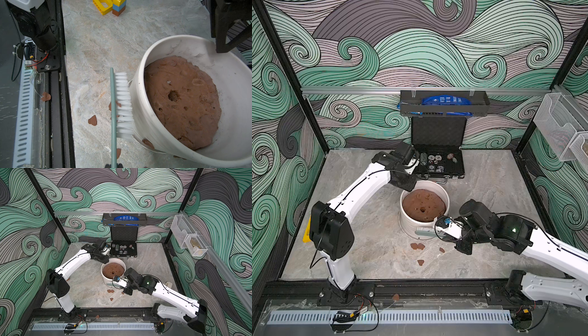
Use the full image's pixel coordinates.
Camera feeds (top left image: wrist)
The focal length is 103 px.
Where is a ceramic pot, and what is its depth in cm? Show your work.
Location: (140, 111)
Edges: (193, 35), (193, 161)
Size in the image = 161 − 35 = 126 px
True size ≈ 17.8 cm
Distance = focal length × true size / size in the image = 103 × 17.8 / 126 = 14.6 cm
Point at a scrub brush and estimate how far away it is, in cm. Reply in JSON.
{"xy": [123, 105], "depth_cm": 10.1}
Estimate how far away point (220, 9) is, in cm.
13.3
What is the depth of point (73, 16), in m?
0.36
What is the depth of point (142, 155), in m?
0.27
